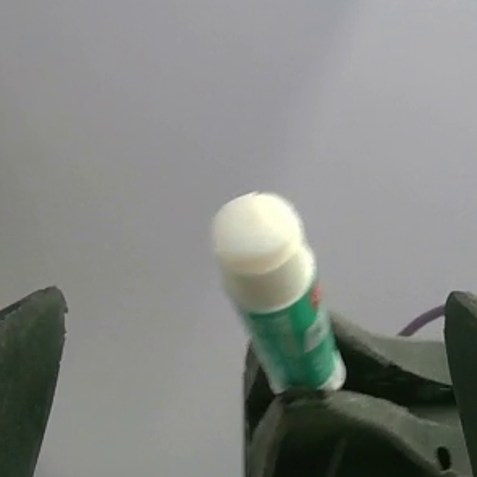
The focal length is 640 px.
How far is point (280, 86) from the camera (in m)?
0.806
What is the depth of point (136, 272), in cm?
82.8
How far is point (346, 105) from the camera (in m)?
0.805
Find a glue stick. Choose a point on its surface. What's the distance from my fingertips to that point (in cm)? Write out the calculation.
Where the fingertips would meet: at (254, 305), depth ≈ 14.9 cm
Glue stick: at (269, 269), depth ≈ 12.5 cm
Forward = object depth - fingertip depth = 12.5 - 14.9 = -2.4 cm
Right of the fingertips ≈ 0.4 cm
Down from the fingertips ≈ -1.0 cm
Distance = √(forward² + right² + down²) = √((-2.4)² + 0.4² + (-1.0)²) = 2.6 cm
